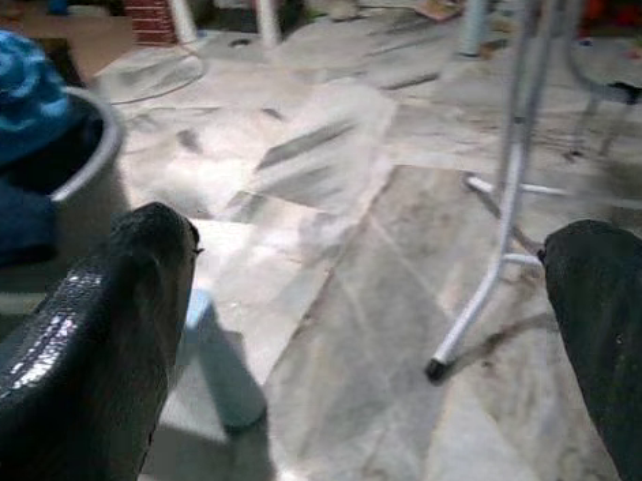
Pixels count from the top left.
Operator: Depth comparison between the point at x=374, y=432 and the point at x=434, y=324: which is farther?
Robot: The point at x=434, y=324.
Operator: What's the camera depth reading for the point at x=481, y=406? (in inches)
Robot: Roughly 35.6 inches.
Operator: From where the camera stands, is the point at x=241, y=433 or the point at x=310, y=278 closer?
Robot: The point at x=241, y=433.
